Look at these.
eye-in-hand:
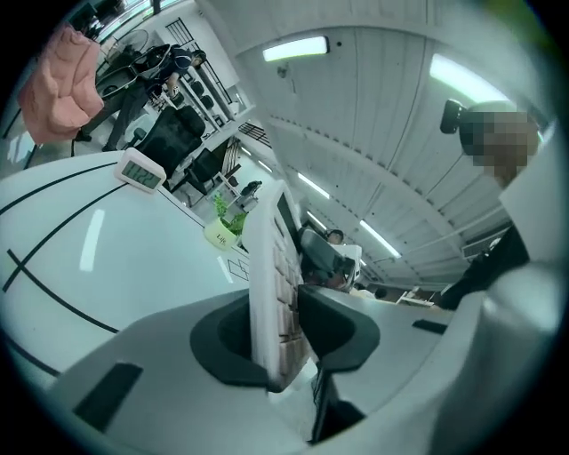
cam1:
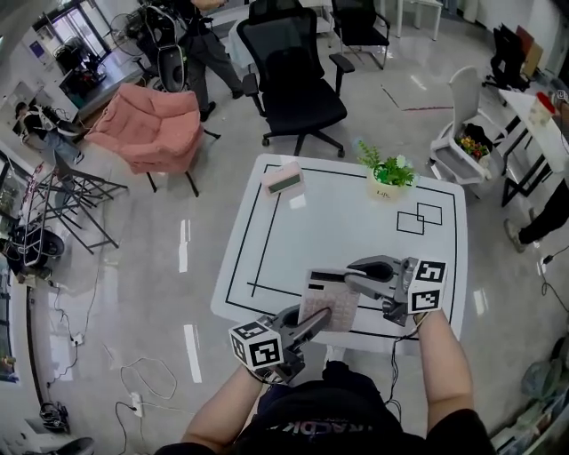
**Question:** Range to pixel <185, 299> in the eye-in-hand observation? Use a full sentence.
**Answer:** The photo places pixel <185, 299> in the eye-in-hand observation at a depth of 0.21 m.

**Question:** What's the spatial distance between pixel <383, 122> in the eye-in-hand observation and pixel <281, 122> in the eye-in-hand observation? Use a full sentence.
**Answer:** A straight line from pixel <383, 122> in the eye-in-hand observation to pixel <281, 122> in the eye-in-hand observation would be 2.51 m long.

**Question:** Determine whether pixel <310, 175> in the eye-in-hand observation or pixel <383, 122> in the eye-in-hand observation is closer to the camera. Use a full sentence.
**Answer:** In the comparison between pixel <310, 175> in the eye-in-hand observation and pixel <383, 122> in the eye-in-hand observation, the closer to the camera is pixel <383, 122> in the eye-in-hand observation.

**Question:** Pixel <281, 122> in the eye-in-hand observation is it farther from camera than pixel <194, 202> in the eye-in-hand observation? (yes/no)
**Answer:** yes

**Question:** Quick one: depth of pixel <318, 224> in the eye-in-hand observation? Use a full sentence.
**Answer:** The distance from the camera to pixel <318, 224> in the eye-in-hand observation comes out to 5.06 m.

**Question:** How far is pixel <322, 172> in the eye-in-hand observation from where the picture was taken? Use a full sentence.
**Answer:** Pixel <322, 172> in the eye-in-hand observation appears at a camera distance of 3.58 m.

